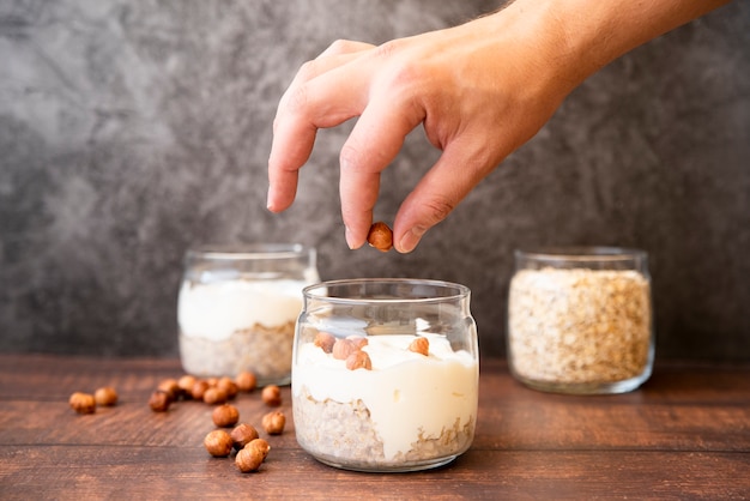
Measure longest side of the jar rim seen at 386,282. Report lengths in centimeters. Return JSON.
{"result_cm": 8.3}
For my lab report, what is the width of the glass jar seen at 385,373 in centimeters? Return JSON.
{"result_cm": 9.0}
What's the distance to the glass jar seen at 385,373 from the camera position in centimeters? Return JSON.
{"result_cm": 61.9}
Checking: how far is the jar rim seen at 386,282 from my camera right now in centimeters? Return JSON.
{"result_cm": 68.7}
